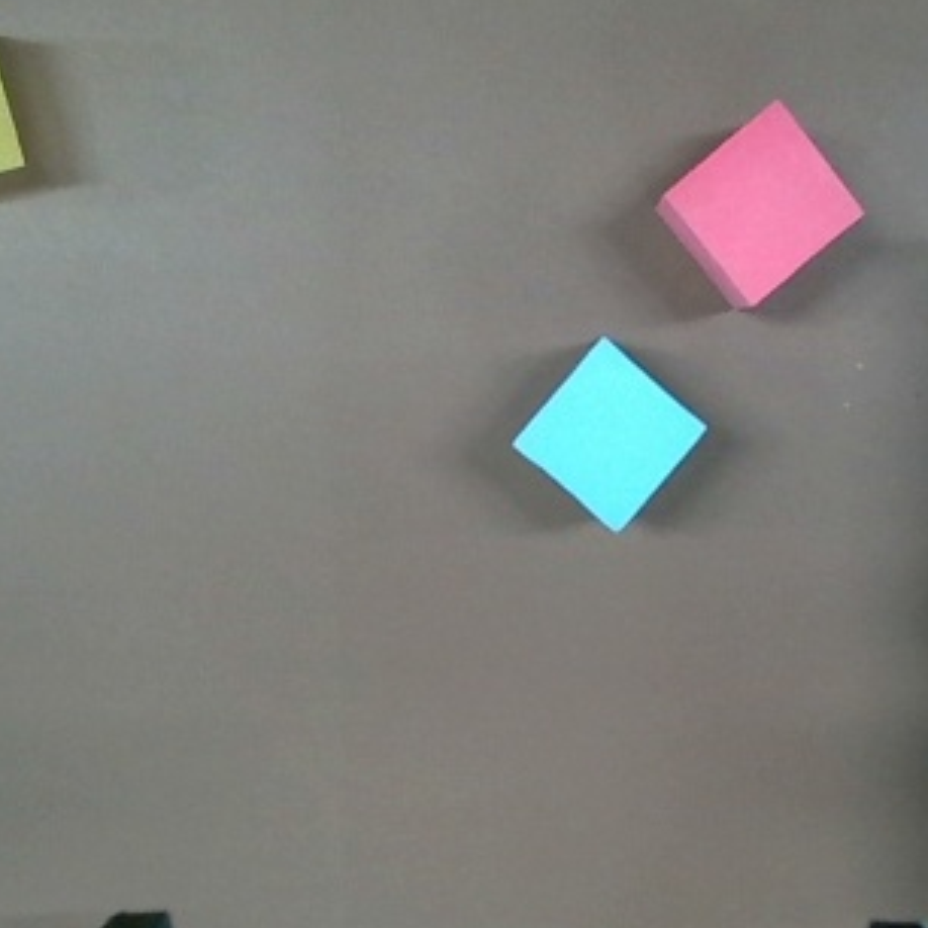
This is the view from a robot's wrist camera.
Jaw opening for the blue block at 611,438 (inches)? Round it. 2 inches.
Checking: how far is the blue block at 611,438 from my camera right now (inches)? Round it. 19 inches.
